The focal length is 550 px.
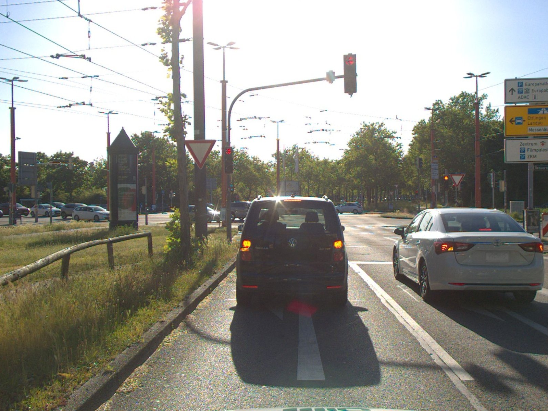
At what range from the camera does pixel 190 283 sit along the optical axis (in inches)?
377

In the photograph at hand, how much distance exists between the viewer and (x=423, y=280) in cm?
932

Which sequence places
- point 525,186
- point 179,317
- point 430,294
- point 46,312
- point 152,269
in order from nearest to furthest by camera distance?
1. point 46,312
2. point 179,317
3. point 430,294
4. point 152,269
5. point 525,186

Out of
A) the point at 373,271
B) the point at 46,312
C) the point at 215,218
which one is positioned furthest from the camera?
the point at 215,218

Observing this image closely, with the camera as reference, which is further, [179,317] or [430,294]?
[430,294]

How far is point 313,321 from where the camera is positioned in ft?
24.1

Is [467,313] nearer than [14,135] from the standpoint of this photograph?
Yes

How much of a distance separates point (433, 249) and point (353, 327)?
2321mm

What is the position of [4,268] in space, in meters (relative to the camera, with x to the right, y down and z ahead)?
(-6.14, 1.36, 12.89)

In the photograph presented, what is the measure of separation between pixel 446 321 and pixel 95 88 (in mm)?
21040

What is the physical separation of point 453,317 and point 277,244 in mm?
2637

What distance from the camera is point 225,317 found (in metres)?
7.69

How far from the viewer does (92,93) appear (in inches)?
869

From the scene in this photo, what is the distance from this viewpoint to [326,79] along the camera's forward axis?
56.5ft

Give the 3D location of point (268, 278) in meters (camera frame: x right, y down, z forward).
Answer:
(-0.08, 1.00, 7.89)

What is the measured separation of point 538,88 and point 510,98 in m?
1.14

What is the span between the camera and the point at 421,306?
8.45 metres

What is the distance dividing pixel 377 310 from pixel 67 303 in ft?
13.8

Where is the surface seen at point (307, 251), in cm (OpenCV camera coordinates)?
(49, 64, 807)

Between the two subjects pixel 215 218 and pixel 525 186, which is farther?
pixel 525 186

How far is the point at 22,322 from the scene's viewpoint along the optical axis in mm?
5121

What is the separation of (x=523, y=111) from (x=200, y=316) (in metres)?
18.8

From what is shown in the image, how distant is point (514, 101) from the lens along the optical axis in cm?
2199
